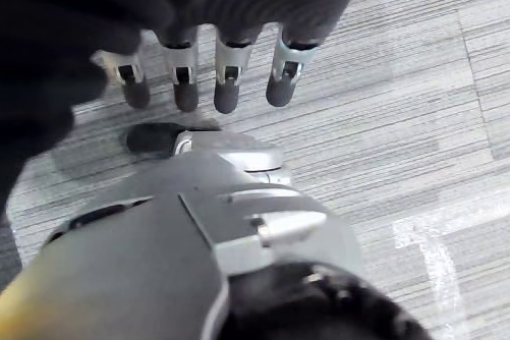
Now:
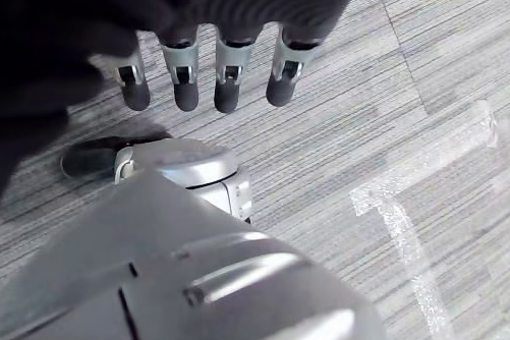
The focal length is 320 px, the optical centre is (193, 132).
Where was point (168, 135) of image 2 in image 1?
[222, 130]
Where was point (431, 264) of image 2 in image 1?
[467, 315]
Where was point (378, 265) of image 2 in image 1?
[409, 302]
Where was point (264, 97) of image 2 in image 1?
[319, 111]
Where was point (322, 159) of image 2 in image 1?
[369, 183]
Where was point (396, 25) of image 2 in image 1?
[474, 61]
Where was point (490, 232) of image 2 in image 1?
out of view
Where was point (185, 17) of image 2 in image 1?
on the gripper
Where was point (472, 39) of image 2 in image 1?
out of view
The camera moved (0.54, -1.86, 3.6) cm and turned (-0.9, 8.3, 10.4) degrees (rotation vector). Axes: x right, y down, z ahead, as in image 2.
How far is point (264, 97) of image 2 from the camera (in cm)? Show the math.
In image 1: (319, 111)
Lens distortion: small
Corrected for the turn = (319, 111) rotated by (0.9, -8.3, -10.4) degrees = (262, 90)
Parallax in y = 90 - 97 = -7 px, too small to triangulate
Depth ~ 57.8 cm
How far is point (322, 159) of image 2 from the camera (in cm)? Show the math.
In image 1: (369, 183)
Lens distortion: small
Corrected for the turn = (369, 183) rotated by (0.9, -8.3, -10.4) degrees = (318, 148)
Parallax in y = 148 - 159 = -11 px
Pixels from centre = 148 - 132 = 16 px
Depth = (focal length * move down - pixels from centre * move ahead) / parallax = (320 * (-1.86) - 16 * 3.6) / (-11) = (-595.2 - 57.6) / (-11) = -652.8 / (-11) = 59.3 cm
